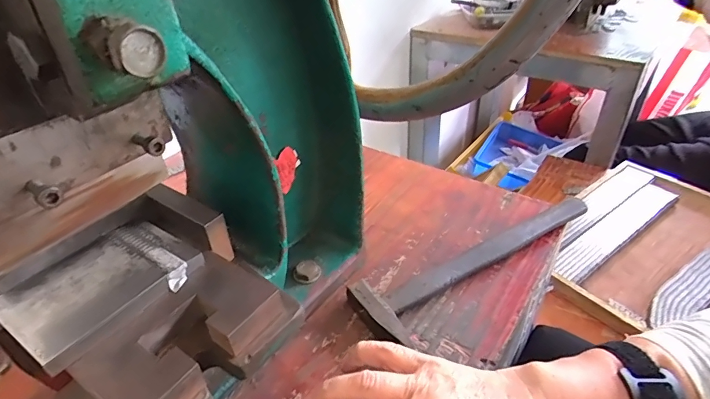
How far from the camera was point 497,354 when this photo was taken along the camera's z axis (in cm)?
33.9

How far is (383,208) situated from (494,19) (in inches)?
30.76

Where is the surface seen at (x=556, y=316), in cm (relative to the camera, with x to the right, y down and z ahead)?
(29.6, 17.3, 63.6)

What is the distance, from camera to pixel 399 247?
443mm

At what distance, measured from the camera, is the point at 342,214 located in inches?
16.02

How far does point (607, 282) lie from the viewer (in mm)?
668

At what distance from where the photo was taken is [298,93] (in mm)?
349

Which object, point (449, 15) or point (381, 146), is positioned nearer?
point (449, 15)

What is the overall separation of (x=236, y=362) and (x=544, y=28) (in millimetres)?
283

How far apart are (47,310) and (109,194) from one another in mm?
74

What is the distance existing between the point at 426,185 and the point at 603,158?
71.9 centimetres

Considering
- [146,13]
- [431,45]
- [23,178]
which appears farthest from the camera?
[431,45]

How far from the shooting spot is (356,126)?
1.181 ft

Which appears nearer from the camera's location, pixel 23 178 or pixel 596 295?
pixel 23 178

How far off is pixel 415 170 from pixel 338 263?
207mm

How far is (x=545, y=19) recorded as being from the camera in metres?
0.275

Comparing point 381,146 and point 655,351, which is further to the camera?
point 381,146

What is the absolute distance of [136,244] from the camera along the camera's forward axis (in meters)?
0.288

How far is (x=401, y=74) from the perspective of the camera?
118.0 cm

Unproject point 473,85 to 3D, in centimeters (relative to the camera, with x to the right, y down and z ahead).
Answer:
(9.0, -8.7, 33.1)

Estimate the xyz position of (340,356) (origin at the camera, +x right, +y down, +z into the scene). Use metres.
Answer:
(-0.012, 0.125, 0.344)

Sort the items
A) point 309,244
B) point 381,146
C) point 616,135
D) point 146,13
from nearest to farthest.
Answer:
point 146,13, point 309,244, point 616,135, point 381,146

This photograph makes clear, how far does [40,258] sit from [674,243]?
0.881m
